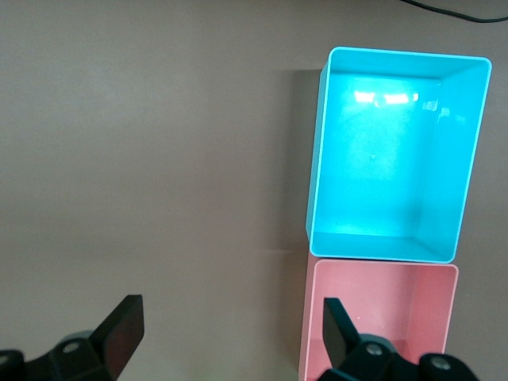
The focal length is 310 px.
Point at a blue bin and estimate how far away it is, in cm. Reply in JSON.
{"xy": [399, 118], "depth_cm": 55.6}
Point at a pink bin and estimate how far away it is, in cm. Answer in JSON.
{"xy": [399, 302], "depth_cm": 61.7}
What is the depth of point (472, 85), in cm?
46.8
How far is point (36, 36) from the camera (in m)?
0.526
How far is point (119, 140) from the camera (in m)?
0.560
